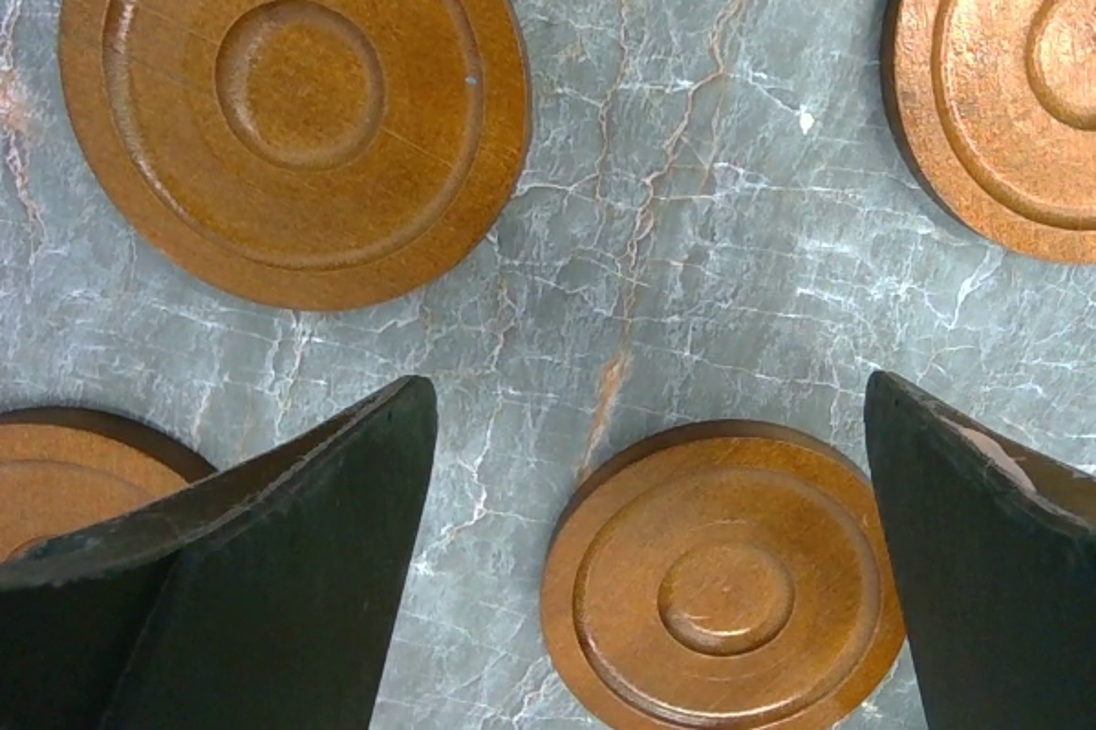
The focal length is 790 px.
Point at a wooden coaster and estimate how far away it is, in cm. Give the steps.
Position in the image: (297, 57)
Opposite edges: (63, 80), (526, 80)
Apparent size = 526 - 63 = 463 px
True size ≈ 11.0 cm
Distance from the camera = focal length × true size / apparent size = 790 × 11.0 / 463 = 18.8 cm
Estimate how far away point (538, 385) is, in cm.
22.1
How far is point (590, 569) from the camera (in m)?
0.23
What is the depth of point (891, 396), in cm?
13.1
